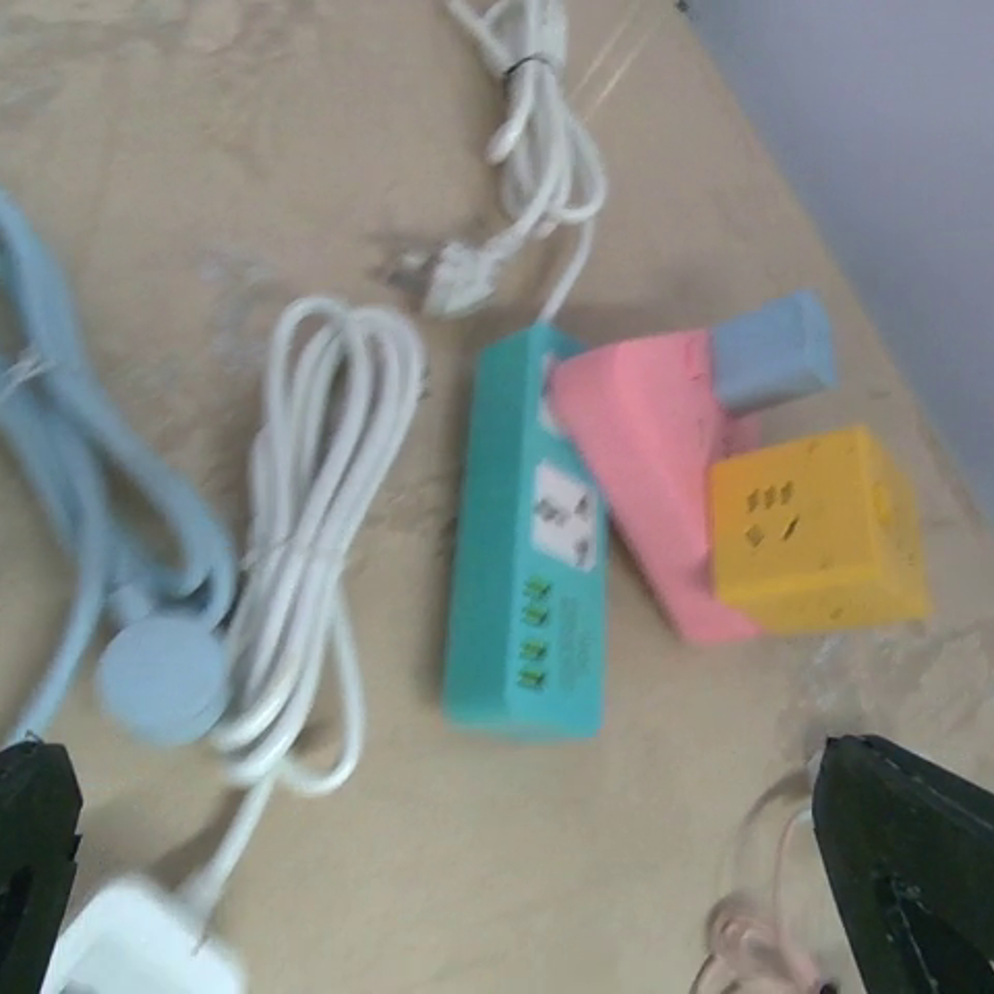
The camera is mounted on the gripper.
If the blue charger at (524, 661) is dragged toward the yellow block at (814, 518), which side of the blue charger leads, left or right?
A) right
B) left
=> A
With a barrier placed midway between the yellow block at (814, 518) and the blue charger, which side of it in the image, right or left, would the arm reach to grab the blue charger?
A) left
B) right
=> A
Compared with the pink block at (634, 404), does the blue charger have more room between it and the photo's bottom edge?
A) yes
B) no
=> B
